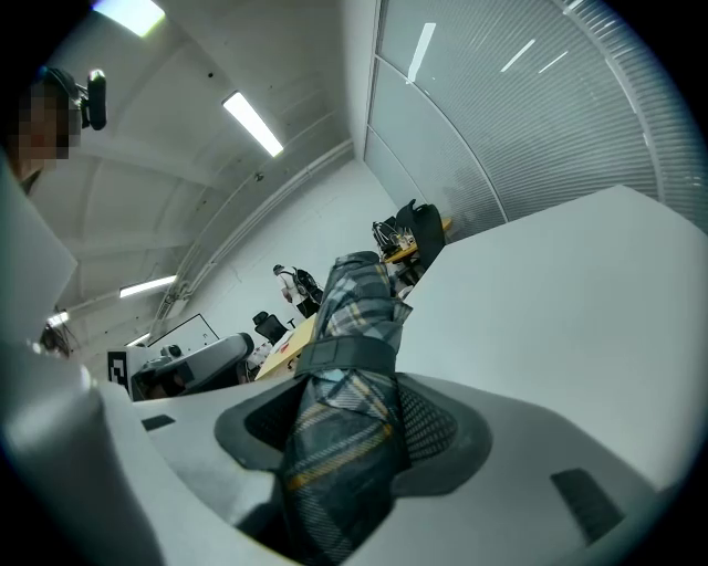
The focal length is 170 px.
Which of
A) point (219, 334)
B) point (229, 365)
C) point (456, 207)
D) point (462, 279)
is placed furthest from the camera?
point (219, 334)

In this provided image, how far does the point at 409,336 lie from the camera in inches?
18.96

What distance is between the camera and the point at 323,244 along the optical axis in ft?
11.035

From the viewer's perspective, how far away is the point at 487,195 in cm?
102.9

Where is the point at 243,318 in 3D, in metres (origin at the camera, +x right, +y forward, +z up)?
(-2.818, 3.796, -0.812)

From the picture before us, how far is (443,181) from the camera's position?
141.6 cm

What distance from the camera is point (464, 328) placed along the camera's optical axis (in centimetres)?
36.7

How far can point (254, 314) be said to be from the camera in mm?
3750

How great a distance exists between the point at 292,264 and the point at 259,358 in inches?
100.26

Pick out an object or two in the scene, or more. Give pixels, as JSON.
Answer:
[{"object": "umbrella", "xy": [347, 364]}]

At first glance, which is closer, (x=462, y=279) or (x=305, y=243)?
(x=462, y=279)

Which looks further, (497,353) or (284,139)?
(284,139)

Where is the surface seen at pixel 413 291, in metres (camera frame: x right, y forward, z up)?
(0.262, 0.720, -0.018)

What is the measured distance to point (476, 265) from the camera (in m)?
0.546

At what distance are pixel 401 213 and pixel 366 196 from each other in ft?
7.457

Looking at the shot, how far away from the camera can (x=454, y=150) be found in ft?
3.338

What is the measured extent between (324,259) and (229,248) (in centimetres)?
206.8

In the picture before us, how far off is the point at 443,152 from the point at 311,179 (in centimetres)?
274.9
